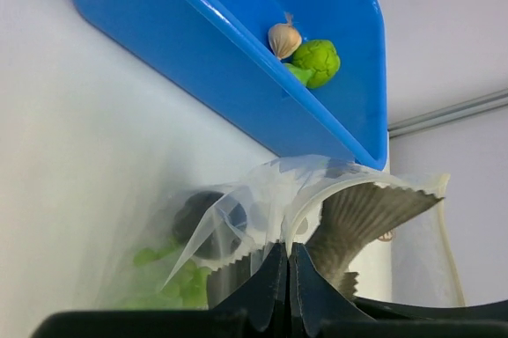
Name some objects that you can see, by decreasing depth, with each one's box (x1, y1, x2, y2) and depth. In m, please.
- green toy vegetable: [291, 40, 341, 89], 0.501 m
- green toy vegetable: [283, 62, 313, 86], 0.481 m
- toy garlic bulb: [269, 13, 302, 60], 0.475 m
- green toy vegetable: [117, 240, 211, 310], 0.326 m
- gray toy fish: [306, 183, 443, 299], 0.184 m

